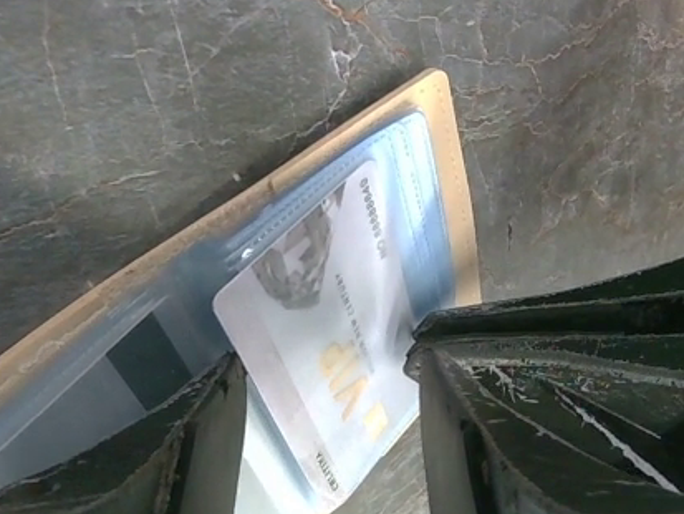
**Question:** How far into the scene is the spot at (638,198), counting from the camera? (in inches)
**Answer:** Approximately 11.6 in.

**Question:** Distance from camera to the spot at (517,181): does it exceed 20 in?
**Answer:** No.

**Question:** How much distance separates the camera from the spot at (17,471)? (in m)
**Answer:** Approximately 0.126 m.

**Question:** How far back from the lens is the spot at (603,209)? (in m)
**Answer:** Approximately 0.273 m.

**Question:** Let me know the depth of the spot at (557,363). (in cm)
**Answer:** Approximately 15.9 cm.

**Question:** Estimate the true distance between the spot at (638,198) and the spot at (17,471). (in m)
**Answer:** Approximately 0.269 m.

